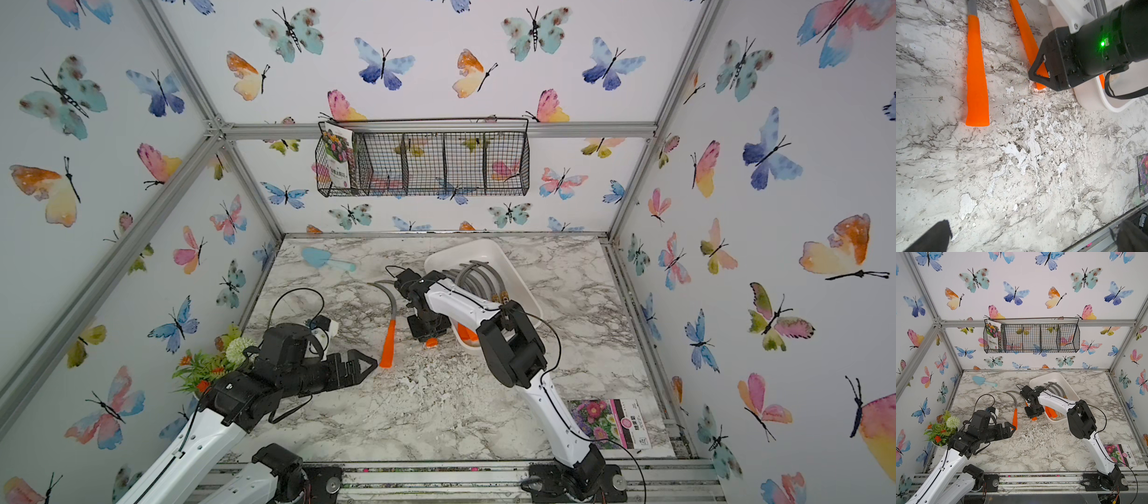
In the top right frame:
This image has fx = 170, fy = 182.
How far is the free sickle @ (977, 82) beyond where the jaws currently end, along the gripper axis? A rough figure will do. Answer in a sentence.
The free sickle @ (977, 82) lies ahead of the gripper tips, along the gripper axis, by 0.17m.
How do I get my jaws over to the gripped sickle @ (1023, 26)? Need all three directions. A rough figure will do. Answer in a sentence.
The displacement from the fingertips to the gripped sickle @ (1023, 26) in the end-effector frame is 0.01m to the left, 0.11m up and 0.26m forward.
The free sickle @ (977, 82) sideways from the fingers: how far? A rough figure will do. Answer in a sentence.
The arm's lateral step to align the jaws with the free sickle @ (977, 82) is 0.07m to the left.
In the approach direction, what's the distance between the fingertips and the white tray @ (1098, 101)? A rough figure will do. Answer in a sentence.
The white tray @ (1098, 101) lies ahead of the gripper tips, along the gripper axis, by 0.23m.
